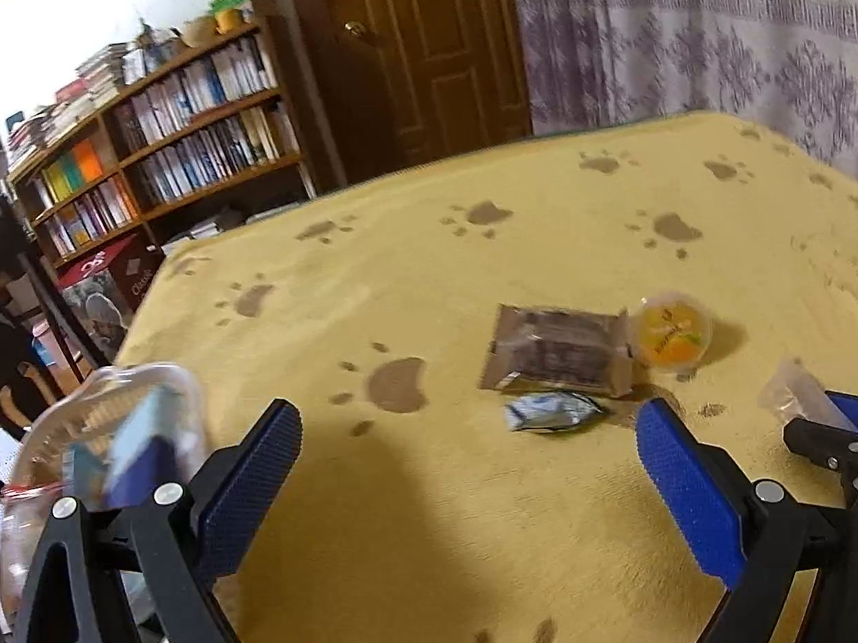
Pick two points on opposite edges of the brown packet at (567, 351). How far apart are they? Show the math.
Real size ≈ 8.1 cm
Opposite edges: (490, 347), (630, 355)
Size in pixels = √((630 − 490)² + (355 − 347)²) = 140 px
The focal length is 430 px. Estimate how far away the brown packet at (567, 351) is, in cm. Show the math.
Depth = focal length × real size ÷ size in pixels = 430 × 8.1 ÷ 140 = 24.9 cm
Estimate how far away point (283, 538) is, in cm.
17.3
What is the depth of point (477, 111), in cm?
159.8
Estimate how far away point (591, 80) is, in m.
1.163
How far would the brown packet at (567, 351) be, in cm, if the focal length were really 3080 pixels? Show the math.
Depth = focal length × real size ÷ size in pixels = 3080 × 8.1 ÷ 140 = 178.2 cm
